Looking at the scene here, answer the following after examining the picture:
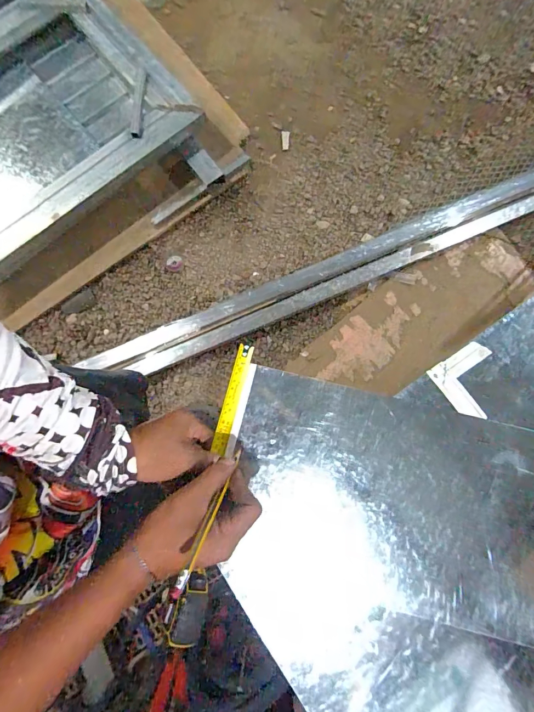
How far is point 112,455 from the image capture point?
0.329 m

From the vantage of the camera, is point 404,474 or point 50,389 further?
point 404,474

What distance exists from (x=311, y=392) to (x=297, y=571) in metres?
0.199

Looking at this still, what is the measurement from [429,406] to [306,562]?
0.769 ft

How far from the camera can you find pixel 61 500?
448 millimetres

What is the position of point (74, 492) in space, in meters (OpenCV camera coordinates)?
(-0.247, 0.175, 0.462)

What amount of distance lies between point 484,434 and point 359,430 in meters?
0.145

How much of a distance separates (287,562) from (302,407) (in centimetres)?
17.2

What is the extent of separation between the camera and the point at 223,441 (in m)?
0.439

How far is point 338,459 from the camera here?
1.421ft

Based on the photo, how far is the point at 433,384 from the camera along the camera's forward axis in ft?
1.483

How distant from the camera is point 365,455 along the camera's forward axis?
1.424 ft

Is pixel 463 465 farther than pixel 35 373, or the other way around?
pixel 463 465

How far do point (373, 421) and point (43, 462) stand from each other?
13.87 inches

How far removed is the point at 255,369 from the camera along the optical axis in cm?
45.3

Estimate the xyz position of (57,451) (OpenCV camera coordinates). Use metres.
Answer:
(-0.187, 0.085, 0.322)

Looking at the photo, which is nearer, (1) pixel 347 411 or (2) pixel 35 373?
(2) pixel 35 373

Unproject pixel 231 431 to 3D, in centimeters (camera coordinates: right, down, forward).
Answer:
(-4.3, 9.3, 44.3)

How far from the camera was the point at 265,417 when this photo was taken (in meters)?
0.448

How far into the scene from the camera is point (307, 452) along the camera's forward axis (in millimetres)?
437

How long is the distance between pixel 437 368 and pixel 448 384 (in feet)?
0.077
